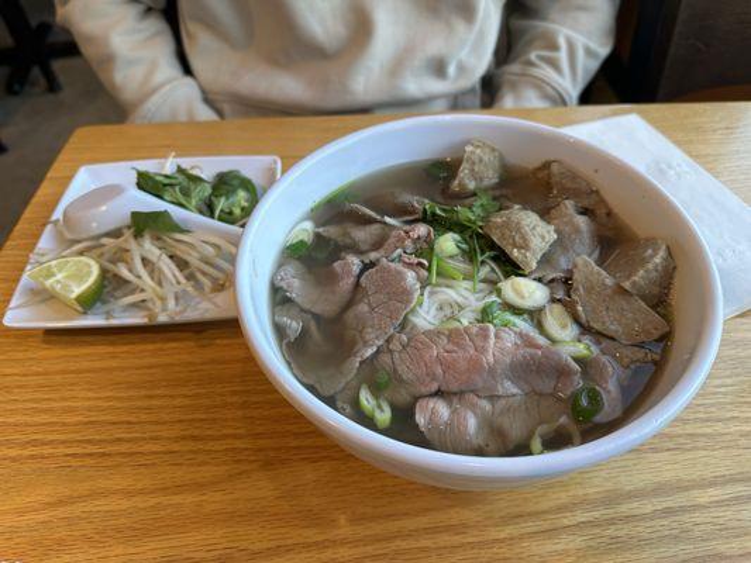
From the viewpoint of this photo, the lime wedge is 473 mm away.
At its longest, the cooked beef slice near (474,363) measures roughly 90 mm.
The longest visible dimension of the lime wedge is 43 mm.
